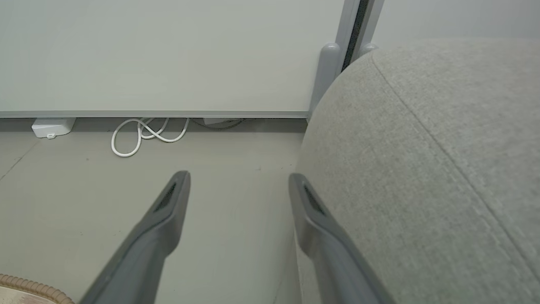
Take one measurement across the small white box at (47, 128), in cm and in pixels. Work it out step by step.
Physical span ≈ 9.9 cm
Opposite edges: (32, 129), (71, 127)
Apparent span = √((71 - 32)² + (129 - 127)²) = 39 px
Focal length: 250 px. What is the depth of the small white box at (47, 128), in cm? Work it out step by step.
Distance from the camera = focal length × physical span / apparent span = 250 × 9.9 / 39 = 63.5 cm
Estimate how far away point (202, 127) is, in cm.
70.9
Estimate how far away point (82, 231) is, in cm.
47.2
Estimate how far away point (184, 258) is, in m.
0.44
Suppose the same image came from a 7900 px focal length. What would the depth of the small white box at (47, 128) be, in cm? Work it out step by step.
Distance from the camera = focal length × physical span / apparent span = 7900 × 9.9 / 39 = 2005.4 cm
